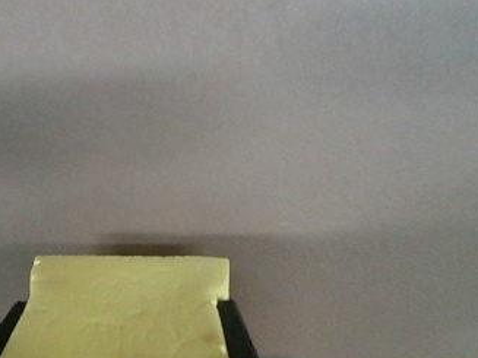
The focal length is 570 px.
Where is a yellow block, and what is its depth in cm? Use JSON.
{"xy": [111, 326], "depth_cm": 13.8}
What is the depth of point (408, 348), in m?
0.200
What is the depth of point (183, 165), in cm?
19.3
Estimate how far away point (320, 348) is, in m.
0.202
